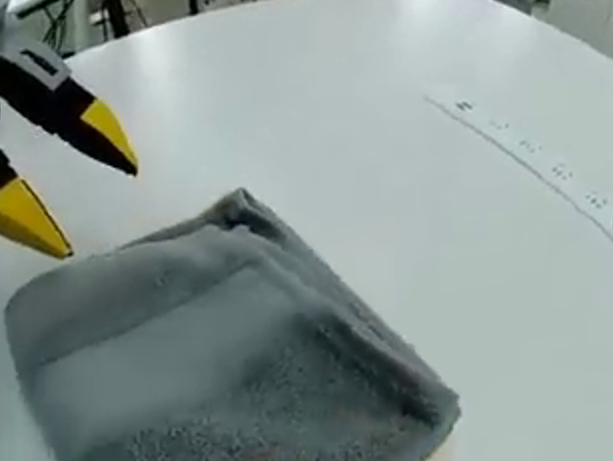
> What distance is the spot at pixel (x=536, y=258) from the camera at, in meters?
0.272
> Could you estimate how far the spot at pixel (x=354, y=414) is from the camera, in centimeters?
14.9
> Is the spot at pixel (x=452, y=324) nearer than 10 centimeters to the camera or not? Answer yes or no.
no
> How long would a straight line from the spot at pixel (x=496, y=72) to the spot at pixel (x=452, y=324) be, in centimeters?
41.9
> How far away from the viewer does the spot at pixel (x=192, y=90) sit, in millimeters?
439
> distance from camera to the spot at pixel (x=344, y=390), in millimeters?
156
